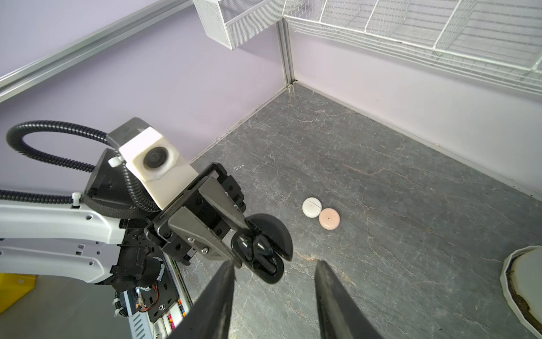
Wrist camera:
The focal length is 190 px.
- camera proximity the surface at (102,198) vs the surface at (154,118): The surface at (102,198)
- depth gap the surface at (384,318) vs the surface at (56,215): 125 mm
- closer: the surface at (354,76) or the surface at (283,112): The surface at (354,76)
